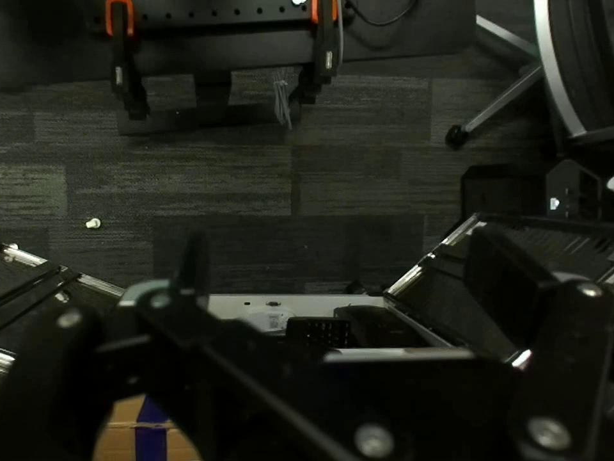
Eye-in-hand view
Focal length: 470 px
Guess how far the cardboard box @ (x=118, y=442) is from the lens.
2.3 ft

Calculate the distance from the surface at (x=598, y=236) to the cardboard box @ (x=118, y=442).
3.5 ft

camera to the surface at (x=84, y=135) distance pls
4.7 ft

Which object, the surface at (x=99, y=200) or the surface at (x=438, y=22), has more distance to the camera?
The surface at (x=99, y=200)

How much further from the lens than the surface at (x=598, y=236) is the surface at (x=378, y=305)?
1.3 ft

What depth would a depth sensor at the camera report for the surface at (x=439, y=93)?
5.3 ft

